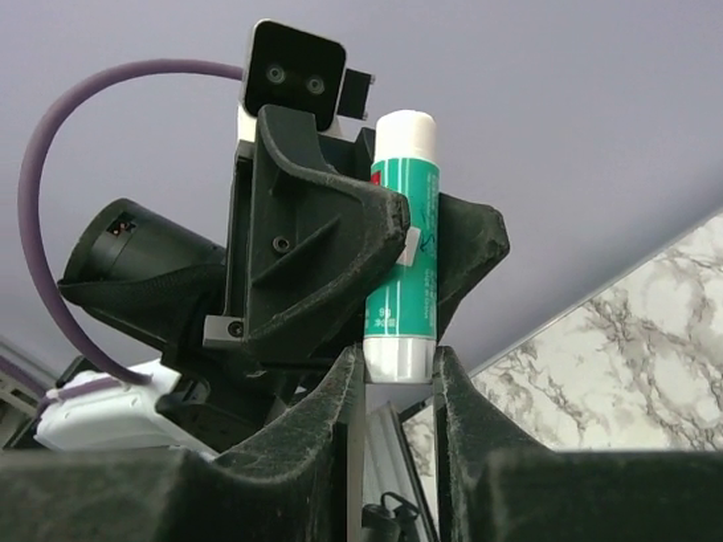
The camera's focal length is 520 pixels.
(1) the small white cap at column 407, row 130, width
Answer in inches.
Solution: 0.6 in.
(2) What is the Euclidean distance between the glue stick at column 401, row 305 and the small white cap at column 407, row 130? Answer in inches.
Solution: 1.9 in.
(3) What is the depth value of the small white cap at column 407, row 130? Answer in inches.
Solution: 5.6 in.
